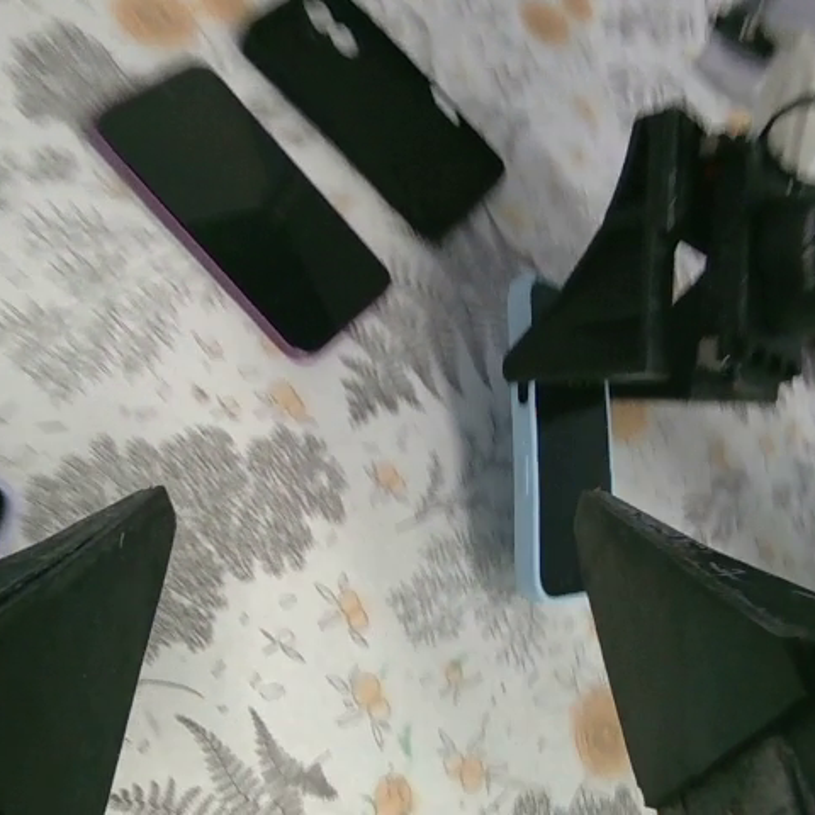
Relative to the end effector, the black phone at x=209, y=170 falls on the left.
The straight-line distance between the gripper tips and the light blue phone case at x=518, y=297 is 215 millimeters.
The depth of the blue-cased phone at x=564, y=428 is 334 millimeters.
Along the tool axis, the black phone at x=209, y=170 sits beyond the tool tip by 220 millimeters.
